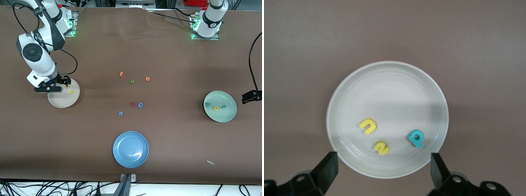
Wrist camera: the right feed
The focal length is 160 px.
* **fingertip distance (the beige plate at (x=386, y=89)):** 129mm
